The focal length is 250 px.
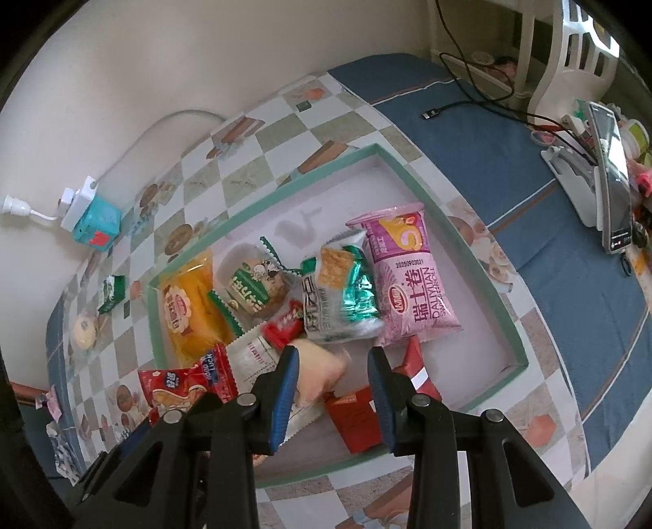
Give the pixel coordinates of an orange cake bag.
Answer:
(188,309)

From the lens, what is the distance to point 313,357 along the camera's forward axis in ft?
0.53

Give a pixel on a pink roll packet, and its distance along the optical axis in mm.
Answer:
(409, 277), 156 mm

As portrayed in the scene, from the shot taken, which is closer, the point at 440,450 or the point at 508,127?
the point at 440,450

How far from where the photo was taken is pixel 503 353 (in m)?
0.15

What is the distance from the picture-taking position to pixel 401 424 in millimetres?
65

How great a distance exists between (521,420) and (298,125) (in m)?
0.41

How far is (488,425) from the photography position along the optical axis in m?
0.06

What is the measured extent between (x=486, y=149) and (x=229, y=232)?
11.62 inches

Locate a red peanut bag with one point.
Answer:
[183, 387]

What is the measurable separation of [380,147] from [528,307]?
0.19 meters

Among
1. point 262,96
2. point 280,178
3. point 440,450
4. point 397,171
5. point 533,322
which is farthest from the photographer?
point 262,96

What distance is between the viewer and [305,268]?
18.2 centimetres

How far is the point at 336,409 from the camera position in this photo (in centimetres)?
15.4

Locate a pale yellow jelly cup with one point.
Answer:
[319, 376]

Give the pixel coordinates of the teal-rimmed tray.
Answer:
[475, 319]

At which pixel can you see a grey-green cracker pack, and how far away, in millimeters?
(340, 299), 160 millimeters

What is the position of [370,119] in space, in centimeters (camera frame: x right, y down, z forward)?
(4.9, -20.7, 25.6)

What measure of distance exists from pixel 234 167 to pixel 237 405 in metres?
0.31

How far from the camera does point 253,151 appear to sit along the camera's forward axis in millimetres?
288

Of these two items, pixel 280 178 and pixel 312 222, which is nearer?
pixel 312 222

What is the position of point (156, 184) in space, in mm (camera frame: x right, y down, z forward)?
(-307, -181, 338)

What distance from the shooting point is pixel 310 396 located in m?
0.16
